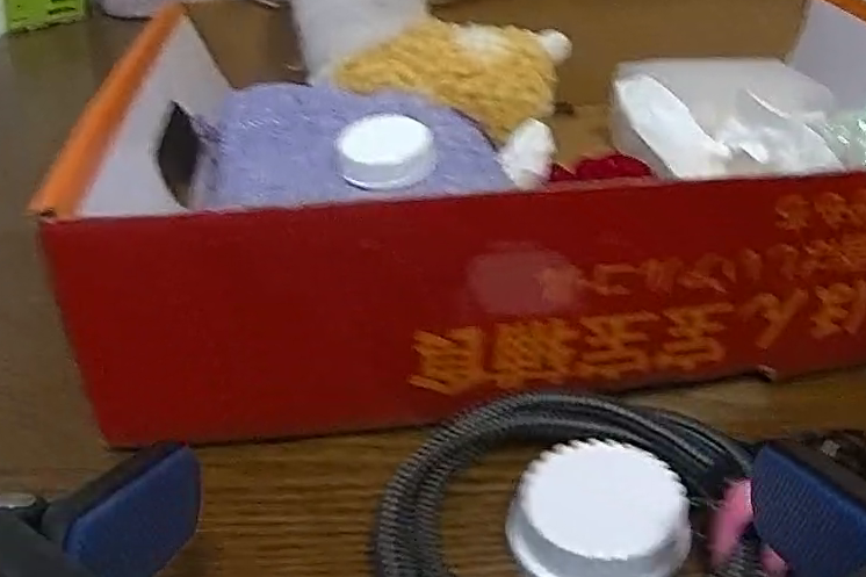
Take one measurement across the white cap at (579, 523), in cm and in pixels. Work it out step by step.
Actual size ≈ 4.2 cm
Edge pixels: (505, 523), (690, 523)
Size in the image = 690 - 505 = 185 px
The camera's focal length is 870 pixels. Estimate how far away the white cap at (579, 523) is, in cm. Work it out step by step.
Distance from the camera = focal length × actual size / size in the image = 870 × 4.2 / 185 = 19.8 cm
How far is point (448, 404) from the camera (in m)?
0.227
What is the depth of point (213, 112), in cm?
35.9
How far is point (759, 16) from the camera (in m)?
0.430
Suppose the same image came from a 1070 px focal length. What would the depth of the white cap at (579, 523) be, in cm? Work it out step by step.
Distance from the camera = focal length × actual size / size in the image = 1070 × 4.2 / 185 = 24.3 cm
